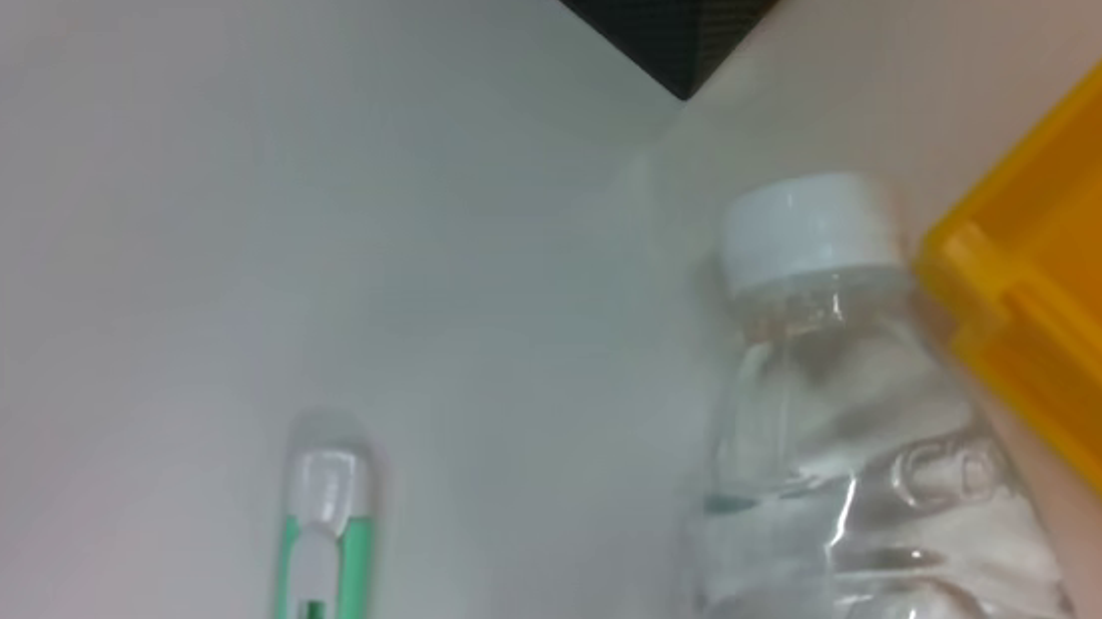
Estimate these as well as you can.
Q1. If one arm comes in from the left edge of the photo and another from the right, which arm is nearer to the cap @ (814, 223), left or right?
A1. right

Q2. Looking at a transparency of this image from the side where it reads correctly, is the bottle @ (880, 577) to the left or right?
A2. right

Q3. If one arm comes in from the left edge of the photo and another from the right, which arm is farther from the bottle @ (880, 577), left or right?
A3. left

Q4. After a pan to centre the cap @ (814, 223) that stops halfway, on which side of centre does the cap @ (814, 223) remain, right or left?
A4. right

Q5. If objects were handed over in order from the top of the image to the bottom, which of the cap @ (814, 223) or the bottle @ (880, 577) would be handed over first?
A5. the cap

